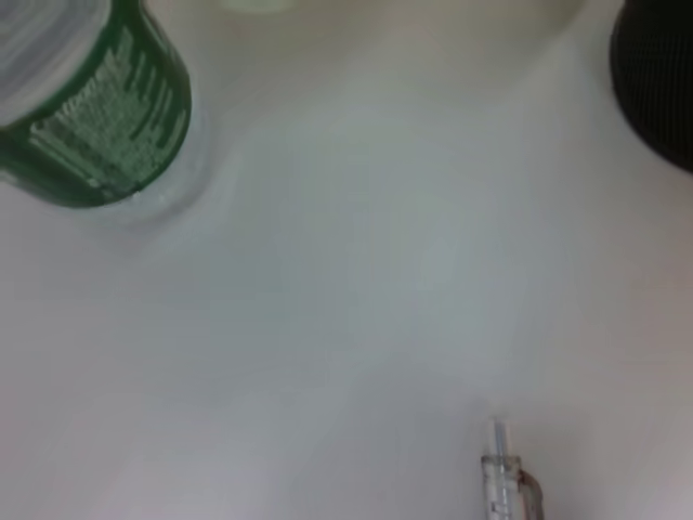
Q1. Which sits in front relative to the camera, the pen at [500, 477] or the bottle at [95, 108]?
1) the pen
2) the bottle
A1. 2) the bottle

Q2. Now find how far the pen at [500, 477] is from the bottle at [95, 108].
1) 4.0 inches
2) 5.6 inches
3) 7.9 inches
A2. 2) 5.6 inches

Q3. Is the spot at pixel [240, 116] less than 20 inches away from where the picture was taken?
1) Yes
2) No
A3. 1) Yes

Q4. distance camera the spot at pixel [563, 384]
1) 7.6 inches
2) 5.1 inches
3) 11.4 inches
A4. 1) 7.6 inches

Q5. Give the depth of the spot at pixel [4, 195] relative to the camera.
1) 1.3 inches
2) 4.6 inches
3) 8.5 inches
4) 2.5 inches
A5. 3) 8.5 inches

Q6. Estimate how far from the lens the spot at pixel [478, 374] is.
1) 14.6 inches
2) 7.7 inches
A6. 2) 7.7 inches

Q7. Distance between the spot at pixel [420, 460] and the spot at pixel [2, 456] please
1) 2.7 inches
2) 9.2 inches
3) 1.4 inches
4) 4.9 inches
A7. 4) 4.9 inches

Q8. Report the point-to-point distance between the spot at pixel [563, 384] and the spot at pixel [4, 195].
1) 27.6 inches
2) 14.2 inches
3) 3.8 inches
4) 7.3 inches
A8. 4) 7.3 inches

